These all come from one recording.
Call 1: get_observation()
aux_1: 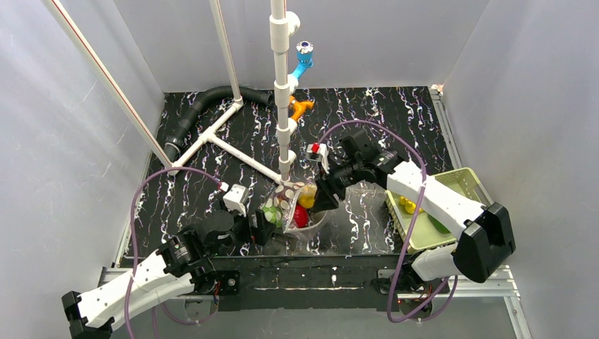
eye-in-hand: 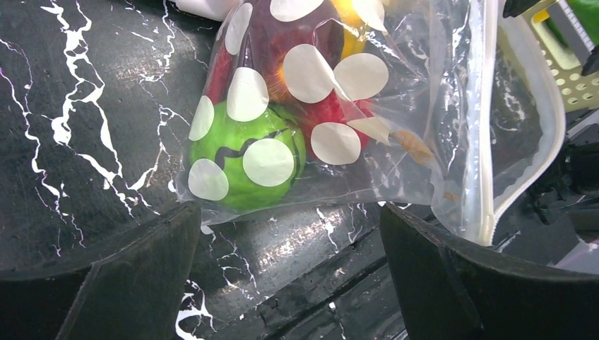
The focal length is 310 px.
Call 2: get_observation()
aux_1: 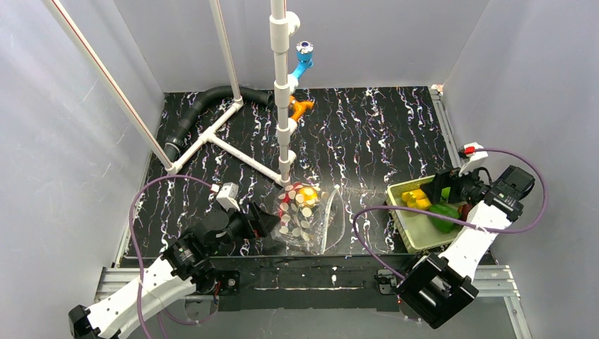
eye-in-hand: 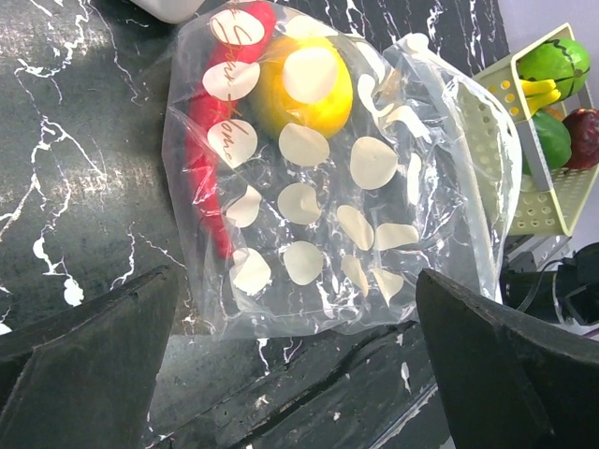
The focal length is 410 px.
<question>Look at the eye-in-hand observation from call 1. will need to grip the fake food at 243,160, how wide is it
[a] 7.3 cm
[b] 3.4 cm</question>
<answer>a</answer>
